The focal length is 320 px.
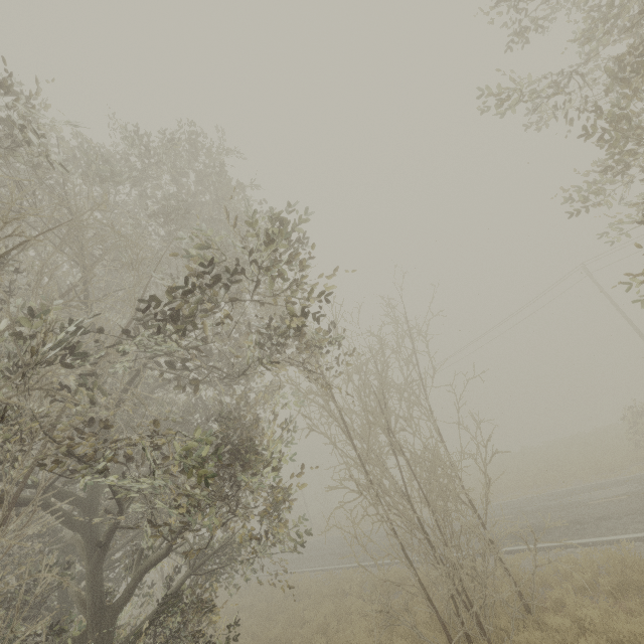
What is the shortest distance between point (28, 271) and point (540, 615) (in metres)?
14.6

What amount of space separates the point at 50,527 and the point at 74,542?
239 centimetres

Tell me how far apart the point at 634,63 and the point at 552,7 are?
493 centimetres

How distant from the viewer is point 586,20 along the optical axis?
239 inches

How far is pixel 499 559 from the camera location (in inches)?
347

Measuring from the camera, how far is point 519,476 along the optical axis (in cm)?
2389

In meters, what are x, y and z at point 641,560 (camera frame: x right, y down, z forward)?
(9.33, 6.98, 9.40)

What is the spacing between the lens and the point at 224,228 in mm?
12078

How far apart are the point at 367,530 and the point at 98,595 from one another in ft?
79.9

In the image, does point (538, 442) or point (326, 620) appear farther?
point (538, 442)

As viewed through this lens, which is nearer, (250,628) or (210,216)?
(210,216)

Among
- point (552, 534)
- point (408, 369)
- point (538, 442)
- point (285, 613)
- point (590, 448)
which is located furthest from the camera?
point (538, 442)

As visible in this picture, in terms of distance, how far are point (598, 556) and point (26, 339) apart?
51.7 feet

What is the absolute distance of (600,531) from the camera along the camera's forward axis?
38.2ft

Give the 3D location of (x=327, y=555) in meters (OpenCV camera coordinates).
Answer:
(0.41, 17.21, 23.69)

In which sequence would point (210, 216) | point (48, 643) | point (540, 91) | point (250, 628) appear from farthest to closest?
point (250, 628) > point (210, 216) > point (48, 643) > point (540, 91)

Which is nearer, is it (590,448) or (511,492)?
(511,492)

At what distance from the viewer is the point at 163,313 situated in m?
5.46

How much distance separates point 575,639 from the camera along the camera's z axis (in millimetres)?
7676

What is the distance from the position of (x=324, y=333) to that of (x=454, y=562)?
25.1 ft
